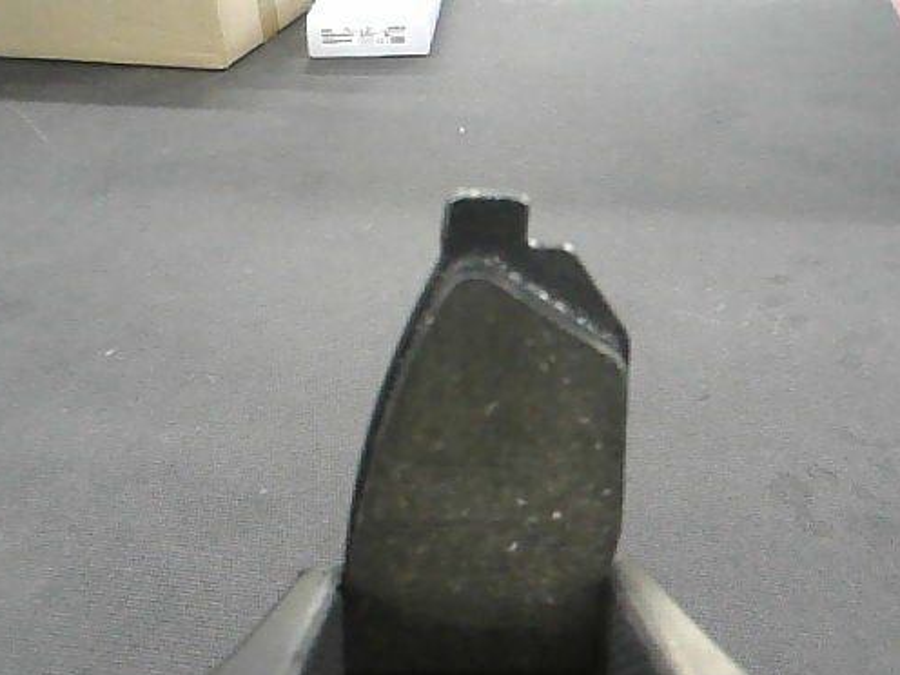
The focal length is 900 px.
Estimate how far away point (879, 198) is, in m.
0.714
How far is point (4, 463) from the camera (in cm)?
50.0
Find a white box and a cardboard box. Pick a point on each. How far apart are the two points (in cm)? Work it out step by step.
White box: pixel (347, 28), depth ≈ 101.9 cm
Cardboard box: pixel (205, 35), depth ≈ 99.4 cm
Offset across the image ≈ 15.3 cm
Depth offset = 101.9 − 99.4 = 2.5 cm
Distance = √(offset across the image² + depth offset²) = √(15.3² + 2.5²) = 15.5 cm
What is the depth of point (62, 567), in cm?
43.9
